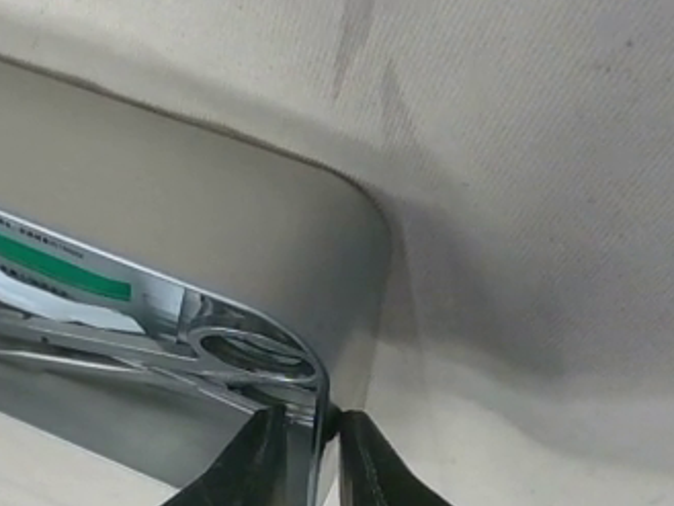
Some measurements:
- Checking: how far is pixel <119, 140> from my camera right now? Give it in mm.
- around 127 millimetres
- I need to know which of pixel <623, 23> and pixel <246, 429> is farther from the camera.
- pixel <246, 429>
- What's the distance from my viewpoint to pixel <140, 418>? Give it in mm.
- around 185 millimetres
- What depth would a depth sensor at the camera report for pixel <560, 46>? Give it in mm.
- around 97 millimetres
